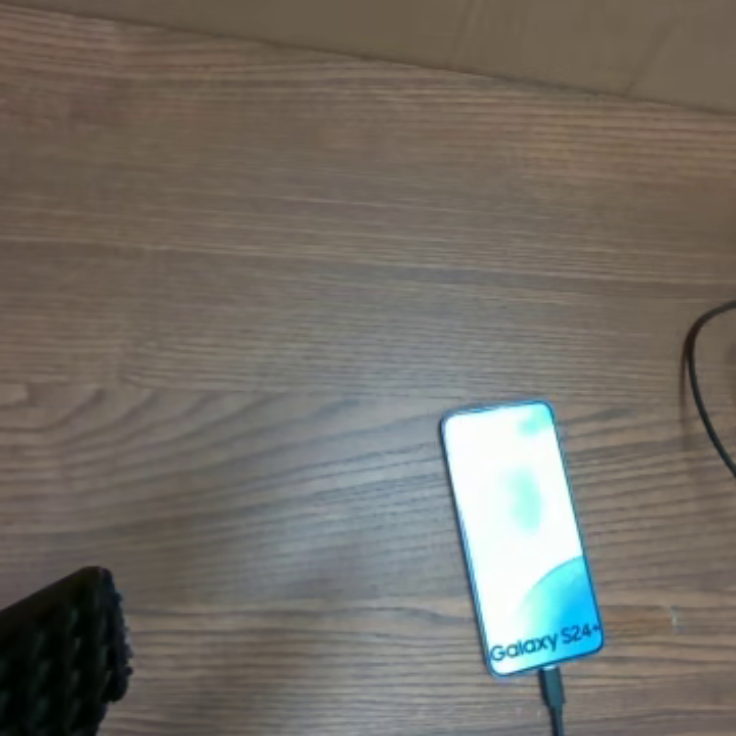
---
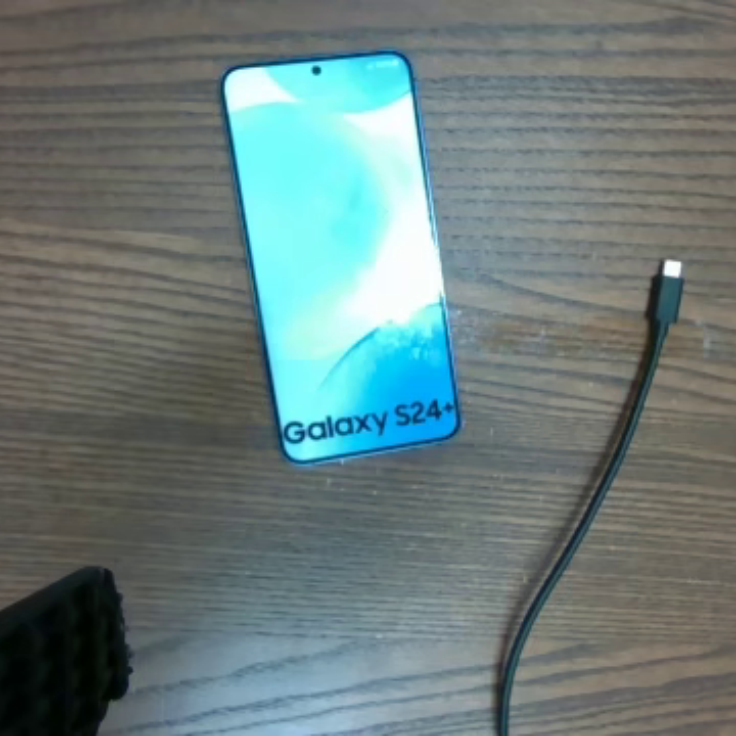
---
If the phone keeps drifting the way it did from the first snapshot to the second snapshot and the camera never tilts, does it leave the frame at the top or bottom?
top
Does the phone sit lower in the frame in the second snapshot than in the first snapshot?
no
